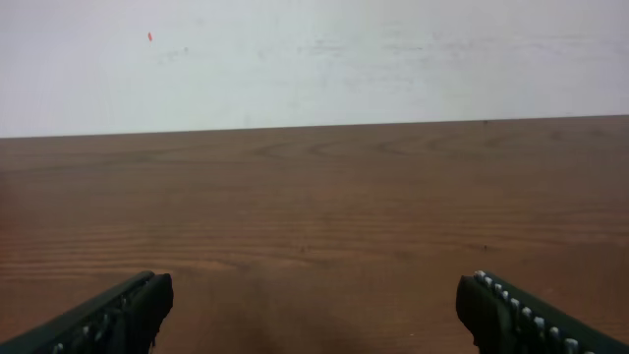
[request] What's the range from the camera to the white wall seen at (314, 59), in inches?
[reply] 21.3
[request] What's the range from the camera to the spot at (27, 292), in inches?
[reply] 11.3
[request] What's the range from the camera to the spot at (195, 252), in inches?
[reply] 13.0
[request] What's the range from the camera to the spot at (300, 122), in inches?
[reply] 23.4
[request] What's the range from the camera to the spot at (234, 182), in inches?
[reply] 17.3
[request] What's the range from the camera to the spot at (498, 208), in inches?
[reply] 15.5
